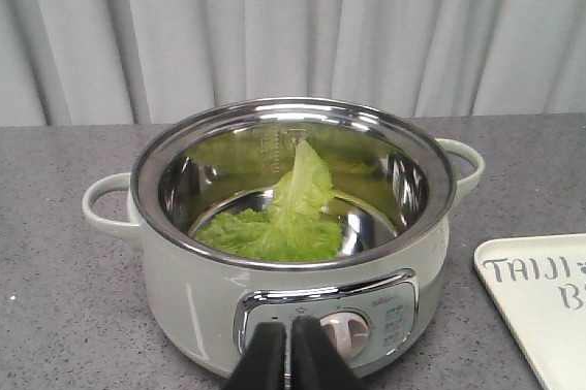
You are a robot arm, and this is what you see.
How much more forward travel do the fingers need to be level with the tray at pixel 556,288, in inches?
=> 11.7 inches
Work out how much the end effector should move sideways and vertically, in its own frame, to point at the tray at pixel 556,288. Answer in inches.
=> Right: 9.8 inches; down: 5.8 inches
